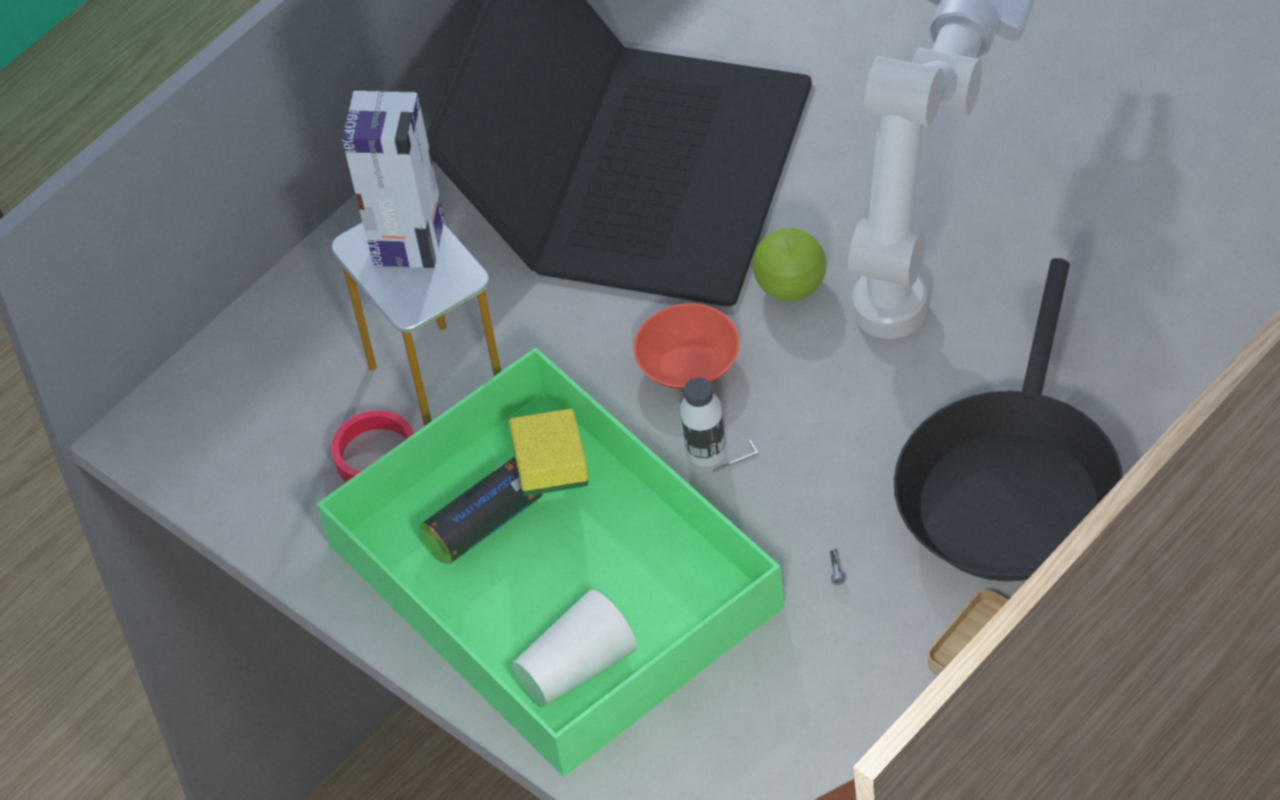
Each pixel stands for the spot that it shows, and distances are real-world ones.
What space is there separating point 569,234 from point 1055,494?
65.3 cm

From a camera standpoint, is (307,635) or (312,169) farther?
(307,635)

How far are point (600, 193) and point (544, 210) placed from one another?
7.4 centimetres

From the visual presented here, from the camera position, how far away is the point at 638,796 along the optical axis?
11.448 ft

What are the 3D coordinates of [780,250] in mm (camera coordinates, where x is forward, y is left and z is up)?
(3809, -155, 164)

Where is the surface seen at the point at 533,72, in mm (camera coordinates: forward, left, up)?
(3956, 122, 374)

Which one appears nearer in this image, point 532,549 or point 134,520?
point 532,549

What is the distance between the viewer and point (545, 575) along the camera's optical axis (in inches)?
144.14

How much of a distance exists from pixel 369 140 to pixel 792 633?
2.197ft

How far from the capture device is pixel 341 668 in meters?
4.54

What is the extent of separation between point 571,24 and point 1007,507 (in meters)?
0.81

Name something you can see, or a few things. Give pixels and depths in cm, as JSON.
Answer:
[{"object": "box", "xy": [394, 178], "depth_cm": 355.1}, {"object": "bowl", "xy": [686, 344], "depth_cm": 383.1}]

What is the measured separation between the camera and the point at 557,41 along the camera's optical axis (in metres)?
4.00

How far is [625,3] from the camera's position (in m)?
4.16

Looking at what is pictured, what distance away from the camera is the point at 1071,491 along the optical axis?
3662 millimetres

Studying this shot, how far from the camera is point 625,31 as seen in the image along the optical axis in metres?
4.13

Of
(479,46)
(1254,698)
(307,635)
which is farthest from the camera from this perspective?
(307,635)

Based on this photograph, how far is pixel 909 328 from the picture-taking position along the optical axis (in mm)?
3802
